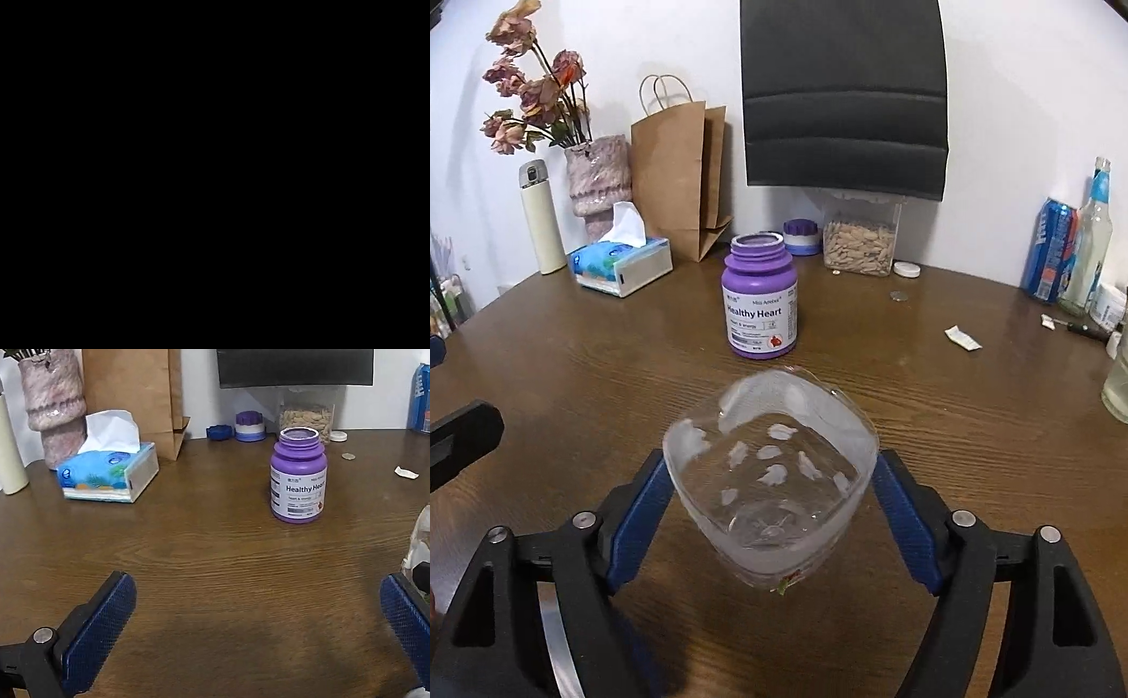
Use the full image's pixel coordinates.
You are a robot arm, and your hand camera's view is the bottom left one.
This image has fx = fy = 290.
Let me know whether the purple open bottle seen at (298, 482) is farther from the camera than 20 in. No
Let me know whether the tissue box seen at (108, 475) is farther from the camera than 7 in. Yes
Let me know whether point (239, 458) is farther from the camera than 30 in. No
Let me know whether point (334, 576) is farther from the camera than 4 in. Yes
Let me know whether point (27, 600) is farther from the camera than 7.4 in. Yes
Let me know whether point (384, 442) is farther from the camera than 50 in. No
